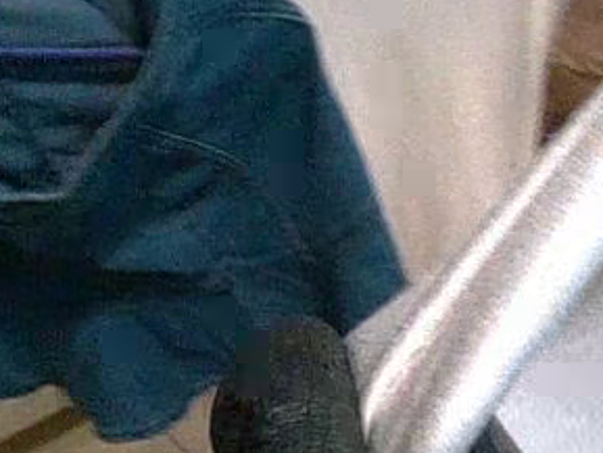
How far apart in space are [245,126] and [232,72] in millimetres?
36

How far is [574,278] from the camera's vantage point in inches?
2.83

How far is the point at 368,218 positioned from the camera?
1.770ft

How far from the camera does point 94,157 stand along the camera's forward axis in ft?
1.585

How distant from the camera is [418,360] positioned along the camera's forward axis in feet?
0.249

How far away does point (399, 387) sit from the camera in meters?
0.075

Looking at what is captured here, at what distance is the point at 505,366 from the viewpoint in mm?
70

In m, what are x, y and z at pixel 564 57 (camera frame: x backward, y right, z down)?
(-0.727, 0.218, -0.139)

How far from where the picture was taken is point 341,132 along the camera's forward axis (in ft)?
1.703

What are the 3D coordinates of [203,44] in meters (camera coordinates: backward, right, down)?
(-0.482, -0.055, -0.100)

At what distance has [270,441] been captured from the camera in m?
0.067

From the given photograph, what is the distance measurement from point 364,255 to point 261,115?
11.1 centimetres

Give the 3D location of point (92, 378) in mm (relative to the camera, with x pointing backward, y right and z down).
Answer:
(-625, -156, 114)

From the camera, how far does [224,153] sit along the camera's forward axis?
1.723 ft
